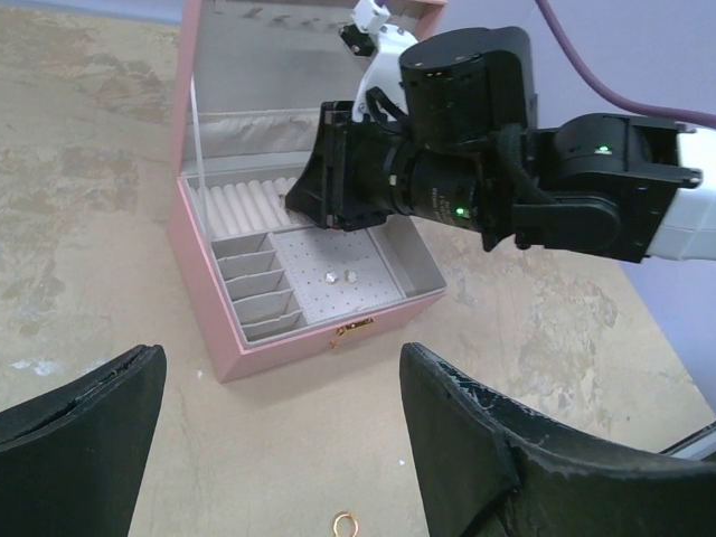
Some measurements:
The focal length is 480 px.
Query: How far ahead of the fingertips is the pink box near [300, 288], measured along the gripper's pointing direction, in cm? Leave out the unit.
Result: 19.4
